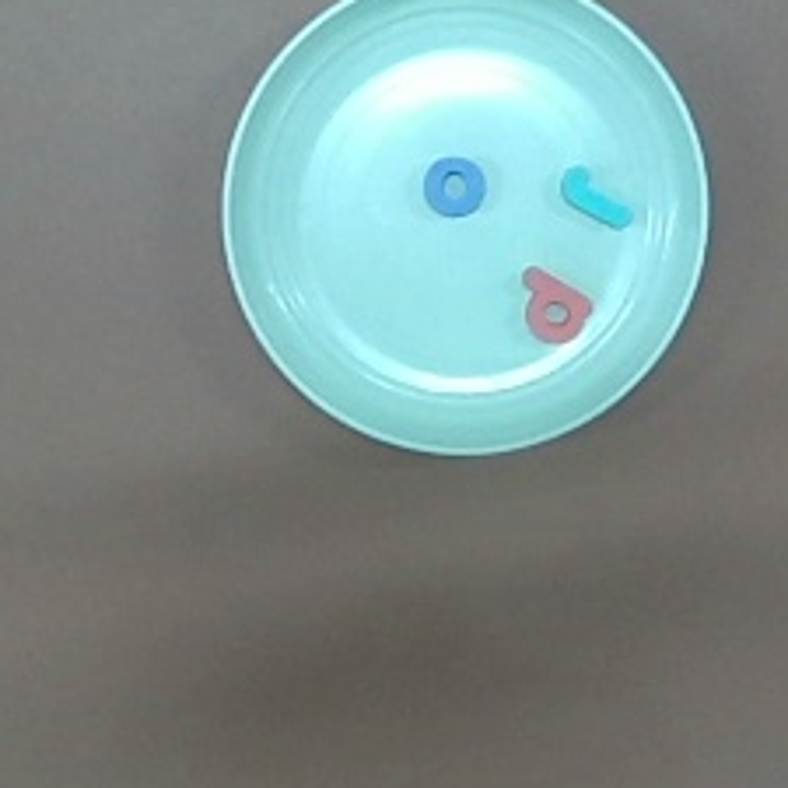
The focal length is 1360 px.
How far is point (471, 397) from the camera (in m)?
0.582
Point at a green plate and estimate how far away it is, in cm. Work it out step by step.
Position in the image: (464, 204)
Edges: (225, 211), (705, 211)
Apparent size = 705 − 225 = 480 px
Actual size ≈ 19.6 cm
Depth = focal length × actual size ÷ apparent size = 1360 × 19.6 ÷ 480 = 55.5 cm
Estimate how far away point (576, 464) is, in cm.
60.1
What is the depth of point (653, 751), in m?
0.630
